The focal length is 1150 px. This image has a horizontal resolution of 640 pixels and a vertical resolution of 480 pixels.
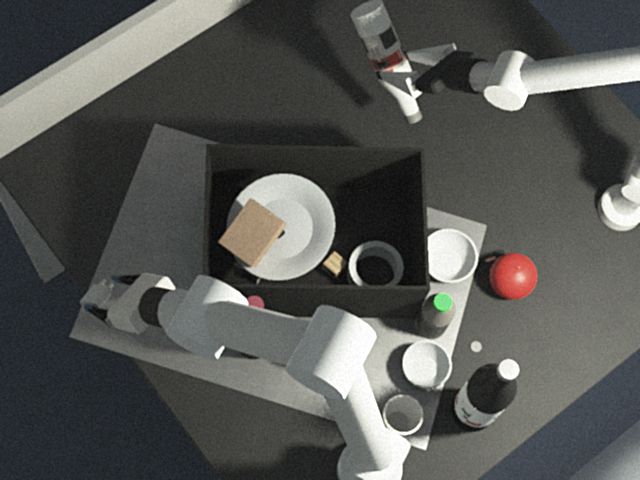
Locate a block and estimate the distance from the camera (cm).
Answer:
(334,265), 206.9 cm

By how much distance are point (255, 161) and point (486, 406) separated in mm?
593

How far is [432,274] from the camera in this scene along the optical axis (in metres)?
2.07

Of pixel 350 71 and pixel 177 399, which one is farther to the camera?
pixel 350 71

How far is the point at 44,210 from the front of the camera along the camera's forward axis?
6.918 ft

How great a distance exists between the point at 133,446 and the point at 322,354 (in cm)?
136.0

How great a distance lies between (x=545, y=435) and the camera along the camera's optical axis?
2718 millimetres

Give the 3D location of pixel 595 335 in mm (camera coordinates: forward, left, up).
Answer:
(2091, -501, -174)

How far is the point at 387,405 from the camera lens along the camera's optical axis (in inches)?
76.42

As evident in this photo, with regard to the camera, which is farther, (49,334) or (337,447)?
(49,334)

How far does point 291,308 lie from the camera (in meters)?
2.02

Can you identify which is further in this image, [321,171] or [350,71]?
[350,71]

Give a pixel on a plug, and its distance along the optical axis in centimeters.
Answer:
(98, 294), 176.2 centimeters

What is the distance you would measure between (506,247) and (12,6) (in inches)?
62.51

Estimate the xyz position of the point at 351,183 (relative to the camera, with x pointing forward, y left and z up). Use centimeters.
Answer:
(214.1, -5.9, 10.5)

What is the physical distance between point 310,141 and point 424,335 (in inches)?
17.07

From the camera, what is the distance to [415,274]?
2.05 meters

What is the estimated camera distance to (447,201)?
2.17 metres

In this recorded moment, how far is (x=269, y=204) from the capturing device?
2.02 m
